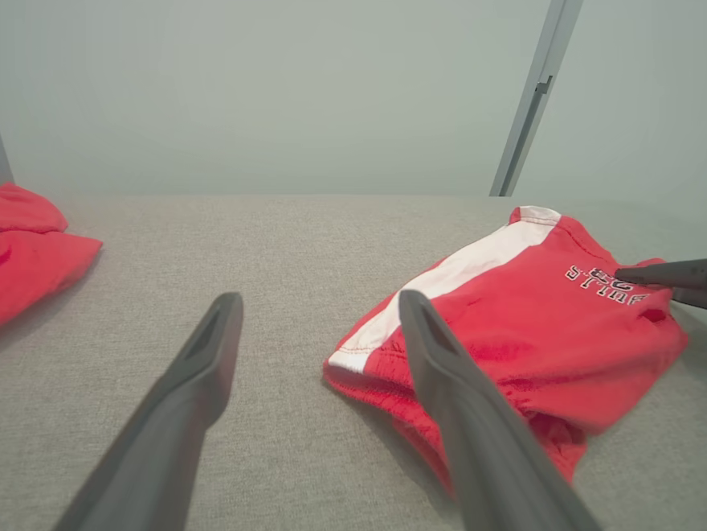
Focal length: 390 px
camera-to-point at (652, 500) distance:
205 mm
the point at (476, 183)–the point at (490, 245) distance:
584 mm
the point at (490, 245) compared to the point at (40, 261), nearer:
The point at (40, 261)
distance camera to the point at (549, 265):
336 mm
the point at (70, 365) depth from viewpoint:
207 mm
foreground pick, the point at (476, 183) vs the point at (315, 284):
The point at (315, 284)
